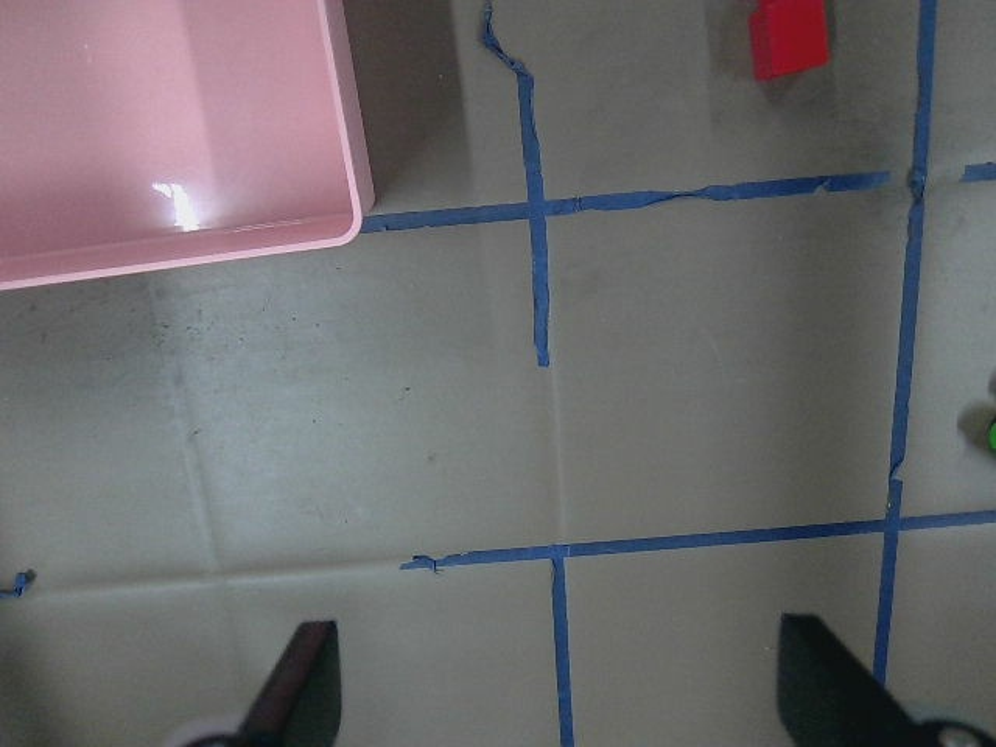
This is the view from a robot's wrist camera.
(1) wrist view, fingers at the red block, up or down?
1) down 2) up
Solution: 2
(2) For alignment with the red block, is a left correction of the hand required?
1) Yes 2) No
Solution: 2
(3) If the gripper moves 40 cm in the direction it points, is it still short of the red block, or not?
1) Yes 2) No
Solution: 2
